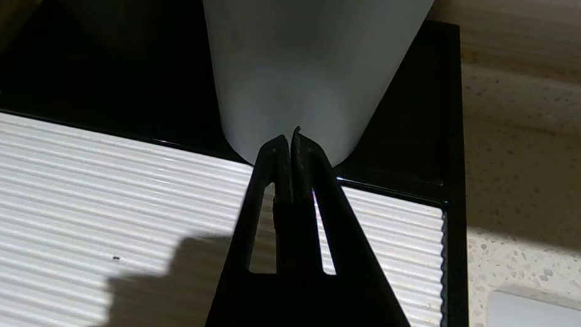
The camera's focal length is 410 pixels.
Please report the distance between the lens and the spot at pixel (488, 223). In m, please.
0.240 m.

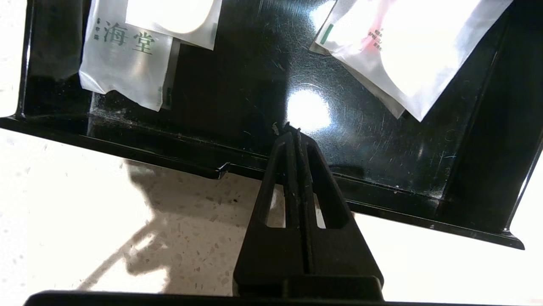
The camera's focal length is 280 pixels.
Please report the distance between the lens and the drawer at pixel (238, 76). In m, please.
0.139 m.

